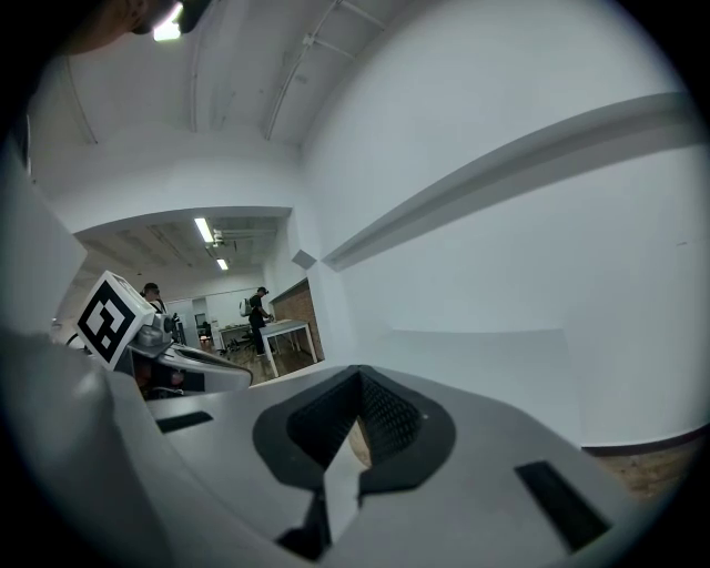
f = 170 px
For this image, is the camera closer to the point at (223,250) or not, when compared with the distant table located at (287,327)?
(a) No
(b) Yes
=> a
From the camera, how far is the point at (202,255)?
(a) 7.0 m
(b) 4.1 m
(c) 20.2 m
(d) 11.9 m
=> b
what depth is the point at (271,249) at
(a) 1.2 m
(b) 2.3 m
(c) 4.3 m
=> c
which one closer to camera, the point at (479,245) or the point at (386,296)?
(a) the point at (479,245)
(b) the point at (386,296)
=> a
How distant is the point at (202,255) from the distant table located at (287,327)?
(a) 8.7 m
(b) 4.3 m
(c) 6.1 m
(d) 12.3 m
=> b
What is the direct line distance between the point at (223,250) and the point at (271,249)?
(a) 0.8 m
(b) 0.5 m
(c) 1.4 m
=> c
